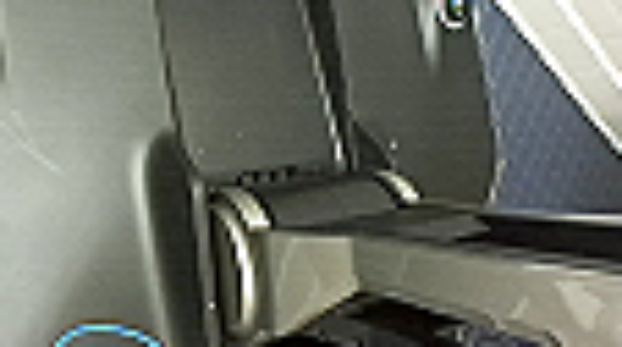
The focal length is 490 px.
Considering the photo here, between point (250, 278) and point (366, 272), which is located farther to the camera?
point (250, 278)

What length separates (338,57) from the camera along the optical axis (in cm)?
55.1

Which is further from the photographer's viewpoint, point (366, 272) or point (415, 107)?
point (415, 107)

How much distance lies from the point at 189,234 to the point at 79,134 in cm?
12.1

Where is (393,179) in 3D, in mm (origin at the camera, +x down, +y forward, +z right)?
(5, 459, 75)

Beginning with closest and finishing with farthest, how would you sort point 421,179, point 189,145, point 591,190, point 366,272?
point 366,272, point 189,145, point 421,179, point 591,190

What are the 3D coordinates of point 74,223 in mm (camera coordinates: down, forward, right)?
(39, 377, -187)

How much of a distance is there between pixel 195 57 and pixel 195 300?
24.6cm

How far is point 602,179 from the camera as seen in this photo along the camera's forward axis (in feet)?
4.684

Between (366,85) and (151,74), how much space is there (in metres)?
0.237

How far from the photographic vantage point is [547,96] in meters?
1.286

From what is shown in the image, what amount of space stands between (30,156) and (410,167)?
0.396m

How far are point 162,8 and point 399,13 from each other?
0.886 ft

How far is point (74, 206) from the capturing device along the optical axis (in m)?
0.379

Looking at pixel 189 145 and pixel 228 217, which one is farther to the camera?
pixel 189 145

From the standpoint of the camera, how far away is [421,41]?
1.986ft

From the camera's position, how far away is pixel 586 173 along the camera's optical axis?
4.536 feet

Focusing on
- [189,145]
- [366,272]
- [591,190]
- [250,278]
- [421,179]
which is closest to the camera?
[366,272]

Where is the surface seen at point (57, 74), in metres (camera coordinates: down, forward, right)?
(-0.081, 0.395, -0.207)

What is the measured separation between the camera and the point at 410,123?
58.9 centimetres

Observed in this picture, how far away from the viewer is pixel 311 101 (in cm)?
55.3

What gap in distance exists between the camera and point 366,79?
0.560m

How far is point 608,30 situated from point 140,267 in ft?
3.814
